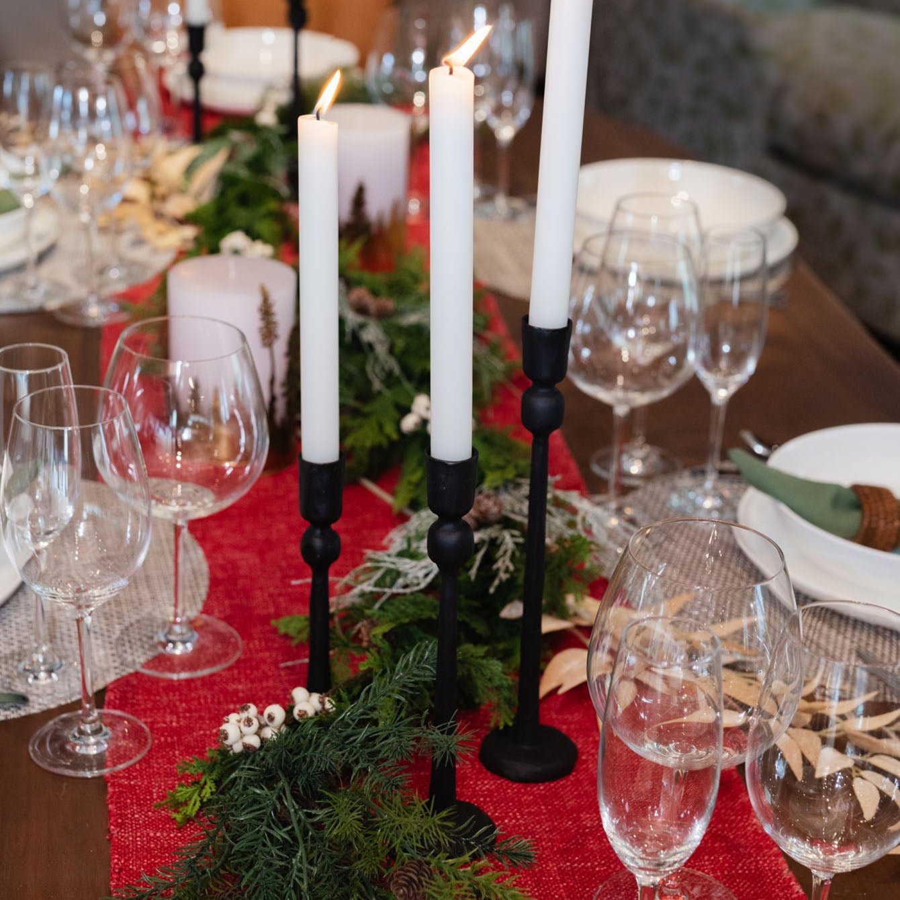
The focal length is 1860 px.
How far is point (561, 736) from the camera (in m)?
1.104
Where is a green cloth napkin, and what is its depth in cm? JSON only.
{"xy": [804, 495], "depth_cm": 125.5}
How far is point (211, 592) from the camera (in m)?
1.241
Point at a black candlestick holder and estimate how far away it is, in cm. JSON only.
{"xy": [540, 420], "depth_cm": 102.4}
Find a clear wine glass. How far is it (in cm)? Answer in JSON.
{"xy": [192, 457], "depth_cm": 114.9}
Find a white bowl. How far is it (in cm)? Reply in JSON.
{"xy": [680, 180], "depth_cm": 191.3}
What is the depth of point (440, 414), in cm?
95.8
